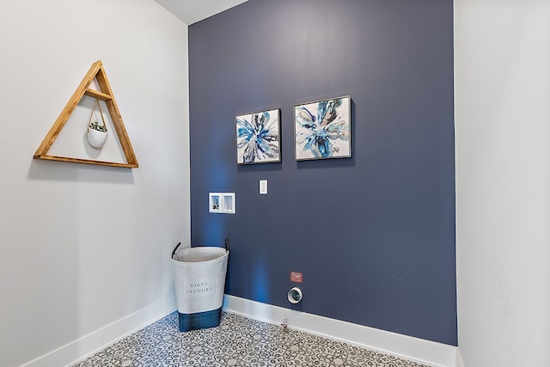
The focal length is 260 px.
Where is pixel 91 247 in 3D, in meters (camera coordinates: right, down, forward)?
(-1.18, 0.41, 1.64)

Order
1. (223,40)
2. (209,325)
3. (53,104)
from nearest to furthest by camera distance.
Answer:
(53,104) → (209,325) → (223,40)

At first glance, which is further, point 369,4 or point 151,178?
point 151,178

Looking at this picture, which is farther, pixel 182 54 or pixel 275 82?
pixel 182 54

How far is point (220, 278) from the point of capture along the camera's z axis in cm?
190

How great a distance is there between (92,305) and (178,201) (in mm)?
945

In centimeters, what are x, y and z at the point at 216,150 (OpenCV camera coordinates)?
(-51, -29, 225)

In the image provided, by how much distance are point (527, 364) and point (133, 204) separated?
2114 mm

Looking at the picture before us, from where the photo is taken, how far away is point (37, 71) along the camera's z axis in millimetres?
1399

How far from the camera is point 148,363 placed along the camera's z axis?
149 centimetres

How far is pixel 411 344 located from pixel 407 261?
48 centimetres

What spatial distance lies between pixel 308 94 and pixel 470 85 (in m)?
0.97

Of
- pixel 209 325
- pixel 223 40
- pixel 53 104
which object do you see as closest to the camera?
pixel 53 104

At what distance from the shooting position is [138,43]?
196cm

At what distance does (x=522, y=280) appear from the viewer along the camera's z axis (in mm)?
620

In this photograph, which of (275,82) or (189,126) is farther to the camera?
(189,126)

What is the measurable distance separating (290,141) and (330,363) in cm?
143

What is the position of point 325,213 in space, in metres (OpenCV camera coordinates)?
(0.35, 0.21, 1.77)

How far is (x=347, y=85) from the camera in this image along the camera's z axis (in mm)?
1702

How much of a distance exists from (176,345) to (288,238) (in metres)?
1.01

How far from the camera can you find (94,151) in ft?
5.48

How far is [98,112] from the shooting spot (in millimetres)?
1687

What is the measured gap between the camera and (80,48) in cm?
159
